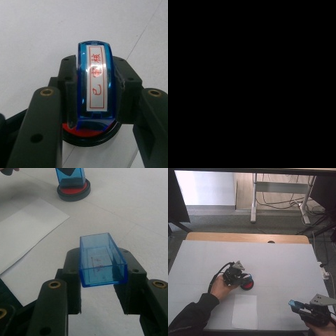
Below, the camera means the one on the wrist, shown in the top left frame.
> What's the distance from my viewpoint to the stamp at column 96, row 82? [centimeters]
9.6 cm
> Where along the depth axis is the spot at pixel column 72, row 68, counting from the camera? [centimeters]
9.8 cm
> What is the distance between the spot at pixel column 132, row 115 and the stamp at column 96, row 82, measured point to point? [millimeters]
28 mm
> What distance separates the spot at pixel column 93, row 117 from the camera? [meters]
0.096 m
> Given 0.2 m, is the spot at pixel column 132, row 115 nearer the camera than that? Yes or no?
yes
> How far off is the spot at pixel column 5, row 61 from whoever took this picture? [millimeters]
154 mm
